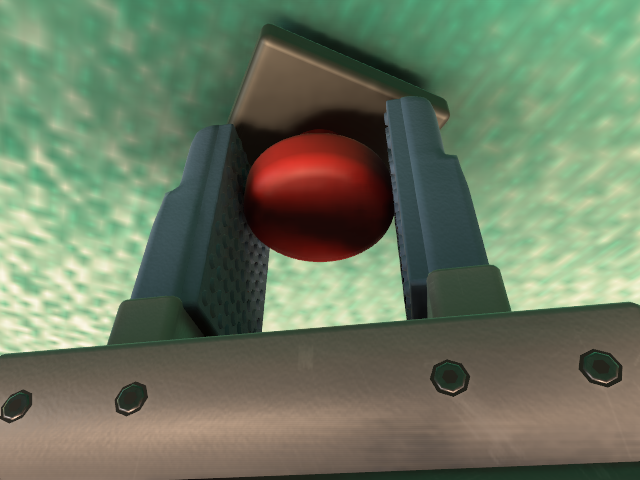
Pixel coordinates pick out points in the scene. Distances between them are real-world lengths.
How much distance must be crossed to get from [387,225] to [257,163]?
0.034m

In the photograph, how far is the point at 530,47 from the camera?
0.396 feet

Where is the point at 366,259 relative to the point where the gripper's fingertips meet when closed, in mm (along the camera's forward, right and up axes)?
(57, 17, -26)

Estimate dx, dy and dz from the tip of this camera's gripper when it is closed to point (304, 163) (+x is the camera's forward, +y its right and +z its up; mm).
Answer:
(-28, -4, -3)

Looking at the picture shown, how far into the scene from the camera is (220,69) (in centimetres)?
12.6

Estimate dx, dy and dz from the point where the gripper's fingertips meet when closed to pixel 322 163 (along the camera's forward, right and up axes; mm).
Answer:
(-28, 0, -3)

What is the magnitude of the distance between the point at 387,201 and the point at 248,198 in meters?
0.031

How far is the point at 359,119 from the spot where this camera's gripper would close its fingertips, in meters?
0.017

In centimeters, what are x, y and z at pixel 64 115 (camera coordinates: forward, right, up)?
(13.8, -7.2, 3.5)

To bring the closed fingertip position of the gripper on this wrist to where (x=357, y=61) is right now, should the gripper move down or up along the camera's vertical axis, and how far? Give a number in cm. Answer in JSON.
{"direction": "up", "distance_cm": 2.3}

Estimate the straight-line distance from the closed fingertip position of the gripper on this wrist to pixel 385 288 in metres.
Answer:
0.086

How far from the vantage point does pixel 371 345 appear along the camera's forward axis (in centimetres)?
6.6

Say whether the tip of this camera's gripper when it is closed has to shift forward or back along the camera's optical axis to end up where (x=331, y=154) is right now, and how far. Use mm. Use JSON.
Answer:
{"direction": "back", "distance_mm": 27}

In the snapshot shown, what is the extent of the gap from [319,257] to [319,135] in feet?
0.107

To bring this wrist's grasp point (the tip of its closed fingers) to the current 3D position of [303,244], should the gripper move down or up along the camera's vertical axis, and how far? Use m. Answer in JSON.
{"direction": "down", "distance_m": 0.020}

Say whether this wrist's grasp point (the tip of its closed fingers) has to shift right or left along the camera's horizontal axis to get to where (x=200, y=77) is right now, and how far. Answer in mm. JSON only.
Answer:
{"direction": "left", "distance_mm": 32}

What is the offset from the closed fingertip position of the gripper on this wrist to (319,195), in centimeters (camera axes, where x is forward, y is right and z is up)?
(-2.3, -0.1, -0.9)

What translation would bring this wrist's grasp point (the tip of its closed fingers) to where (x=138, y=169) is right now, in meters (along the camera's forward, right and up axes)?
(0.023, -0.057, 0.003)

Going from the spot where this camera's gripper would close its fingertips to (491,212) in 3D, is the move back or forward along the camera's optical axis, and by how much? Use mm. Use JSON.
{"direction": "forward", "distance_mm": 36}

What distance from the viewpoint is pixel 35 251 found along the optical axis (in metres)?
0.186
